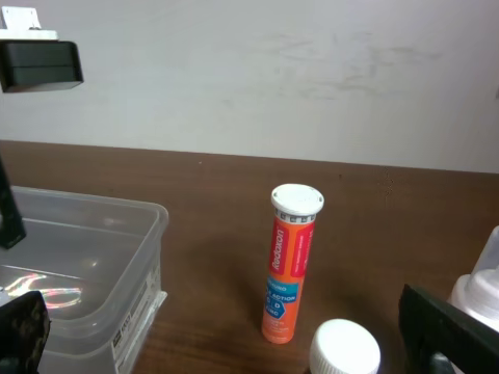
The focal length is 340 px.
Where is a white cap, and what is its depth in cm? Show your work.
Position in the image: (343, 348)
Edge pixels: (311, 346), (377, 346)
Apparent span = 377 - 311 = 66 px
Real span ~ 2.9 cm
Depth = focal length * real span / apparent span = 340 * 2.9 / 66 = 14.9 cm
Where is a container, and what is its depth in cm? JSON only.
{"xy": [297, 201], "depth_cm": 22.0}
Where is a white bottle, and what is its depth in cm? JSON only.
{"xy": [498, 292], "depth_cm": 18.1}
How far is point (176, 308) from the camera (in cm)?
31.2
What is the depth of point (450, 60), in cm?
49.0
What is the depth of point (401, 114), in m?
0.54
